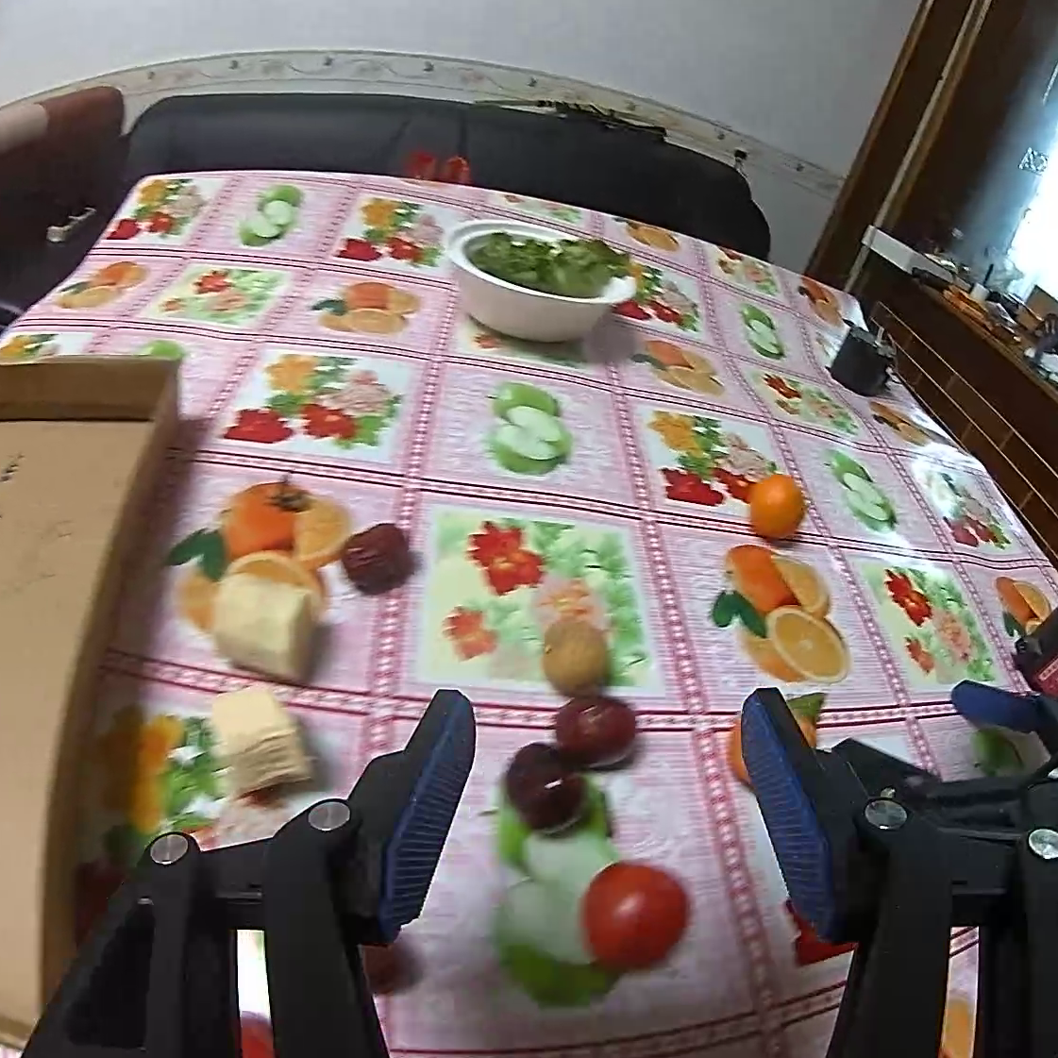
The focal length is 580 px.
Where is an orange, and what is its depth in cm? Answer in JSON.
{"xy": [779, 504], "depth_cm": 31.9}
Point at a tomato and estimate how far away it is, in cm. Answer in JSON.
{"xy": [632, 904], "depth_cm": 14.3}
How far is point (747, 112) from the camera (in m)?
1.388
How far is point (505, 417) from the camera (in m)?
0.334
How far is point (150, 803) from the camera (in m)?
0.132
